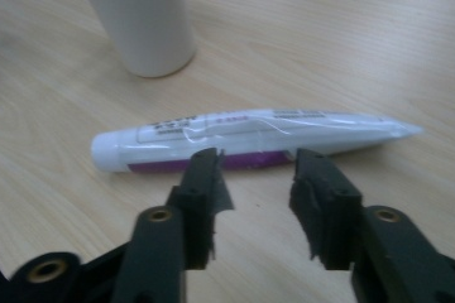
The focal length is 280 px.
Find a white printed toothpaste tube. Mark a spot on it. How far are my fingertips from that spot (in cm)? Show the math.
Where the fingertips would meet: at (252, 167), depth ~ 11.2 cm
White printed toothpaste tube: at (259, 135), depth ~ 17.1 cm
Ahead = object depth - fingertip depth = 17.1 - 11.2 = 5.9 cm
Right of the fingertips ~ 0.9 cm
Down from the fingertips ~ -1.6 cm
Straight-line distance = sqrt(ahead**2 + right**2 + down**2) = sqrt(5.9**2 + 0.9**2 + (-1.6)**2) = 6.2 cm
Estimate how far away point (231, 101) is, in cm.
22.3
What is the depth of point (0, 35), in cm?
33.1
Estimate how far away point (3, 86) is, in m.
0.274
